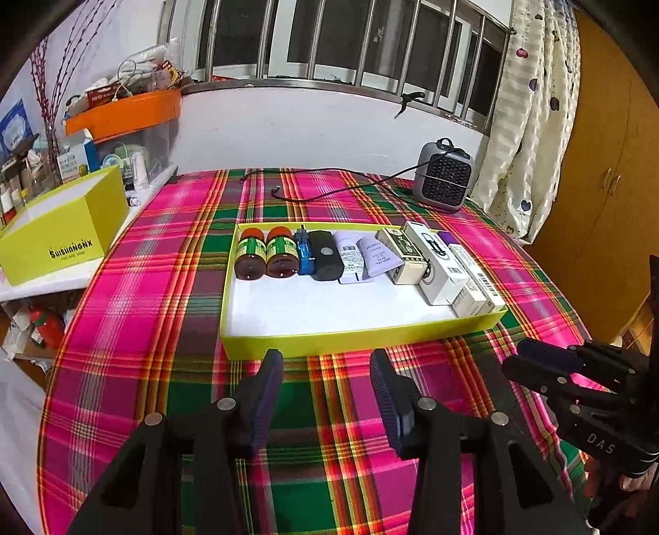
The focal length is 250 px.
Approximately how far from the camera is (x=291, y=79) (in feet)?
1.65

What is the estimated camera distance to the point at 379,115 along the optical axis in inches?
24.43

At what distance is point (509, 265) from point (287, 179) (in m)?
0.45

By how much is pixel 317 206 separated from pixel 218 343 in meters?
0.27

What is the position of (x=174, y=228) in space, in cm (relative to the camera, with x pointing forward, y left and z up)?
(30.9, 21.9, 8.7)

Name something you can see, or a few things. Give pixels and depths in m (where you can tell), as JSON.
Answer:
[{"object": "curtain", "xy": [531, 124]}, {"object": "grey heater", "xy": [445, 177], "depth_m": 0.423}, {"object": "yellow-green tray", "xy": [330, 343], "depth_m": 0.189}, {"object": "black cable", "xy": [331, 192]}, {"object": "yellow box", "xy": [62, 231]}, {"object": "black case", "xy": [325, 255], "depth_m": 0.255}]

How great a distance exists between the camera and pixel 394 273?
0.27m

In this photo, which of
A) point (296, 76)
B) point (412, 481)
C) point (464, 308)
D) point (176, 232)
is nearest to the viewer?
point (412, 481)

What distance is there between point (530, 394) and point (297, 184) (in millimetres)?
494

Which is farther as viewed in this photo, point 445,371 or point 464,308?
point 464,308

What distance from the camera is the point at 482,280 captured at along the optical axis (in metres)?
0.25

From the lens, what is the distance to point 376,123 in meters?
0.64

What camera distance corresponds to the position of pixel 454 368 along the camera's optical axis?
8.07 inches

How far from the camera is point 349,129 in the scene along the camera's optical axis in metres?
0.64

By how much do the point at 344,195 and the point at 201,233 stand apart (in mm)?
265

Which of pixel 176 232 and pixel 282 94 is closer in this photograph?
pixel 176 232

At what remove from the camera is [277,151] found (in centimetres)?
63.9

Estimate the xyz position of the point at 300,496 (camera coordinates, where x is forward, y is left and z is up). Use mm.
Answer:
(121, 17, -134)
